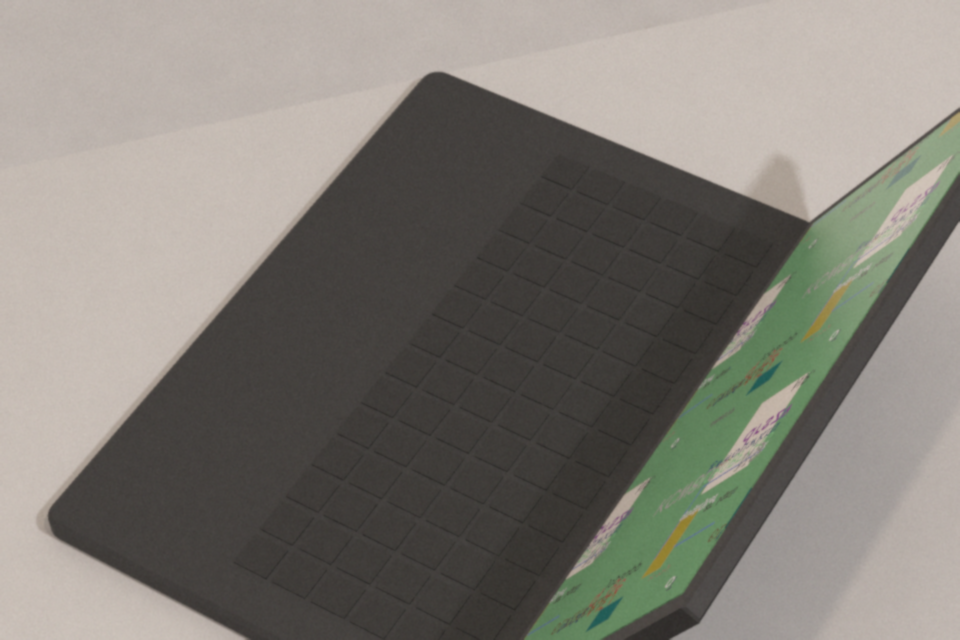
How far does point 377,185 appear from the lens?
114.0 cm

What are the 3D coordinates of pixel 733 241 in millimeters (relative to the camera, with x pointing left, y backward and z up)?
(-114, -1109, 35)

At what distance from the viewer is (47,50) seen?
7.643 feet

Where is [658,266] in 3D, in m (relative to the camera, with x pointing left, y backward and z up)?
(-0.080, -1.103, 0.024)

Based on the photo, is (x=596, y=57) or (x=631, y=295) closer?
(x=631, y=295)

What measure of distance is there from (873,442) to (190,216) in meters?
0.333

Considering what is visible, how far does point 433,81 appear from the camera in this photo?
1.182m

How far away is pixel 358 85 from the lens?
2.286m

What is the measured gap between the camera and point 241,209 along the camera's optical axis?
3.772ft

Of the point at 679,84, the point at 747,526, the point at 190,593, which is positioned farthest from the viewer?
the point at 679,84

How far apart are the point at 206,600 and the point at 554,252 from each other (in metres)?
0.232

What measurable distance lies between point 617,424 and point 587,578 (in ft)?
0.360

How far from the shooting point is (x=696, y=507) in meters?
0.882

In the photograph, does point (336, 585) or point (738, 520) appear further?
point (336, 585)

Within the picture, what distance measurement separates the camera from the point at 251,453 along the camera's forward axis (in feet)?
3.425

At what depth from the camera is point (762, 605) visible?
1.001 metres

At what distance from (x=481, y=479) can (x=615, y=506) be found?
58 mm
